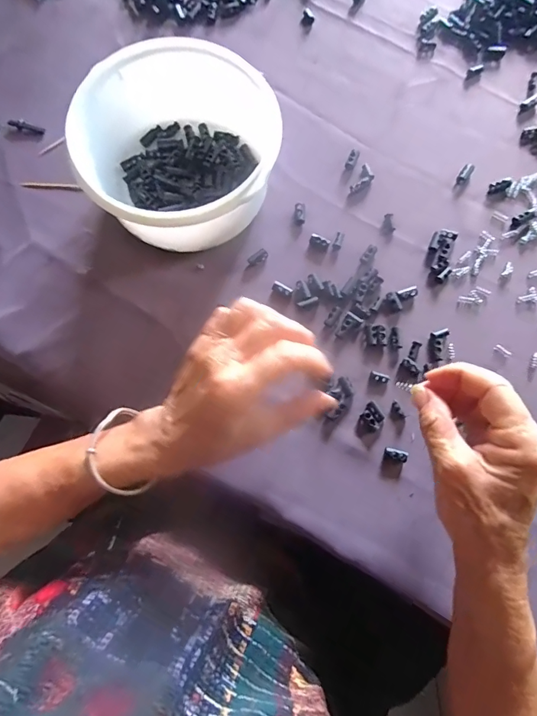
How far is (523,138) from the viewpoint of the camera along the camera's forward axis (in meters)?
0.40

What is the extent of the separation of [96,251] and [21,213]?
0.08 metres

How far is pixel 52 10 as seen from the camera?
0.44m

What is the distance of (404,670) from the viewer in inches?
20.29

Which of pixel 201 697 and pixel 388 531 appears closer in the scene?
pixel 201 697

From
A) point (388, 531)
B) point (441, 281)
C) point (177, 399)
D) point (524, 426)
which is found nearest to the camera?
point (524, 426)

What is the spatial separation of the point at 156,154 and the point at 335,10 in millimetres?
247

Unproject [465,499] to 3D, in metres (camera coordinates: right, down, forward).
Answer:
(0.113, 0.081, 0.233)

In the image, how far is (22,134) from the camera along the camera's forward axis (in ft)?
1.33

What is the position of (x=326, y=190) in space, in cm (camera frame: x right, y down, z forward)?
(5.5, -15.8, 39.2)

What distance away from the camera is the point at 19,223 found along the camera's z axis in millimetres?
389

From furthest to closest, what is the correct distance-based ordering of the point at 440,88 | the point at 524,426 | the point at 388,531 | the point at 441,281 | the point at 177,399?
the point at 440,88, the point at 441,281, the point at 388,531, the point at 177,399, the point at 524,426

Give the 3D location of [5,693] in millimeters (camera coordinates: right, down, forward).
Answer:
(-121, 154, 190)

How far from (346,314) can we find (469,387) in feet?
0.45

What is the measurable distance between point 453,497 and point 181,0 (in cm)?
52.6

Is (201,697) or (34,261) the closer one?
(201,697)

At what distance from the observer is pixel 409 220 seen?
384 mm

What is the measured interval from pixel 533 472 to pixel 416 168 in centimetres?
30.0

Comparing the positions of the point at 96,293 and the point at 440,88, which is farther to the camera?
the point at 440,88

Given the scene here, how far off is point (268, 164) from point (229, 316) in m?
0.13

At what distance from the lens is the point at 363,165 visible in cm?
39.6

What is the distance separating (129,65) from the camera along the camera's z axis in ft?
1.15

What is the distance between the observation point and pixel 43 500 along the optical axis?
0.938ft
